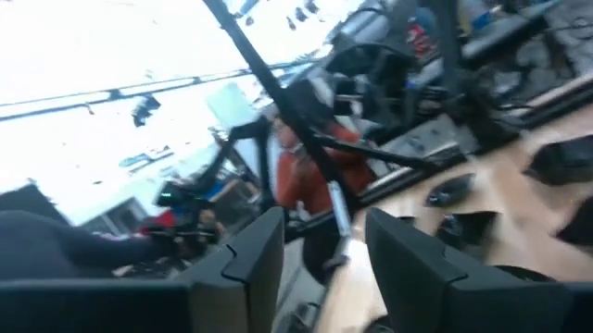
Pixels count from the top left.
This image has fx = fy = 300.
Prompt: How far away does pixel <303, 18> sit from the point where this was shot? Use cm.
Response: Maybe 340.1 cm.

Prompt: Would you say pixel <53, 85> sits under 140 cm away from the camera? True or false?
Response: false

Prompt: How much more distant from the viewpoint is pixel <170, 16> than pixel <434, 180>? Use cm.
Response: Estimated 317.9 cm.

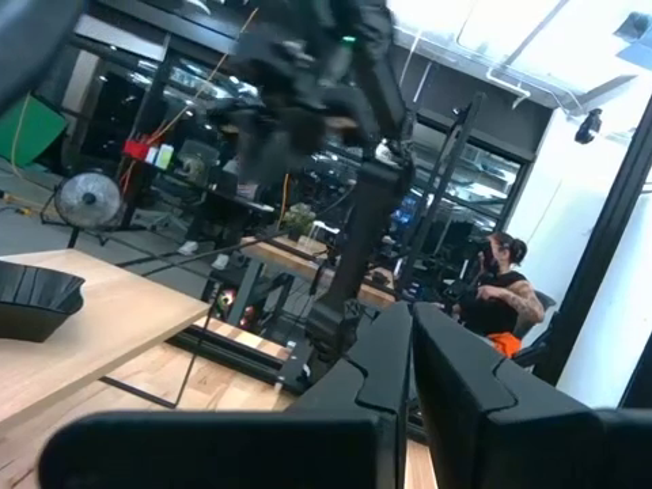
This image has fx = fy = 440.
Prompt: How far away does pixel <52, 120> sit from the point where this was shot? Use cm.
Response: Maybe 475.8 cm.

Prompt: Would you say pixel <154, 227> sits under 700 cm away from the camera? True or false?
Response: true

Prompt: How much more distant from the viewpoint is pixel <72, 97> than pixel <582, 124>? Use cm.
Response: Estimated 111.3 cm.

